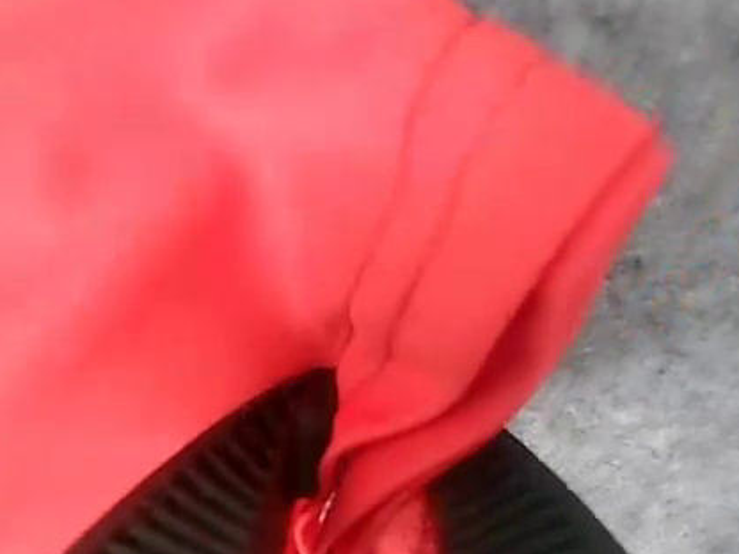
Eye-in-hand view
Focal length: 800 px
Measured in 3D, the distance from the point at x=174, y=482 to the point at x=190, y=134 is 5 centimetres.
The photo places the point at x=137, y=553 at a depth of 9 centimetres.
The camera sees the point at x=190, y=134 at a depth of 11 centimetres.
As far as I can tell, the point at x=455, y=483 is 11 centimetres from the camera.
